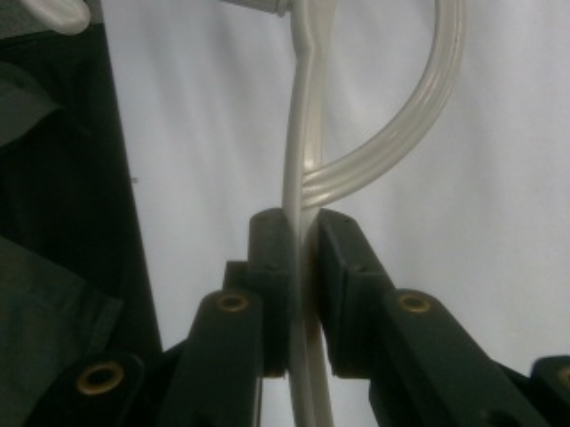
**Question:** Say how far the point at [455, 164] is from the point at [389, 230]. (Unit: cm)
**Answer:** 4.9 centimetres

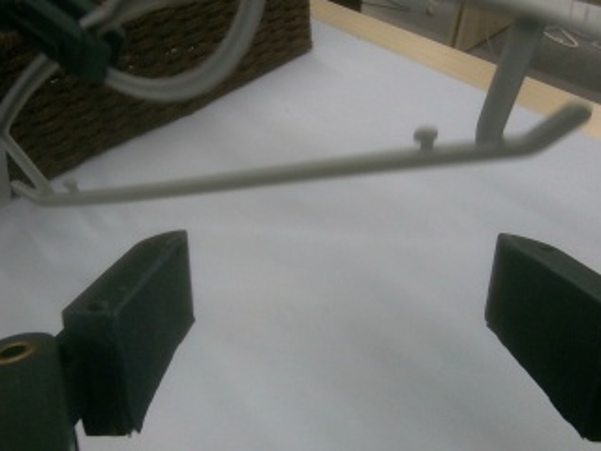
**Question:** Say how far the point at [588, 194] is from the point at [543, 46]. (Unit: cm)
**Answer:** 185.5 centimetres

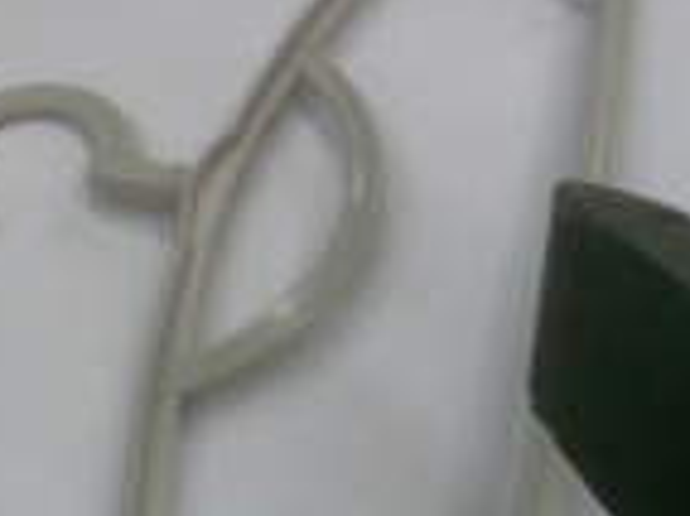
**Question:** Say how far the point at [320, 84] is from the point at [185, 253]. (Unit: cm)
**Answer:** 7.1 centimetres

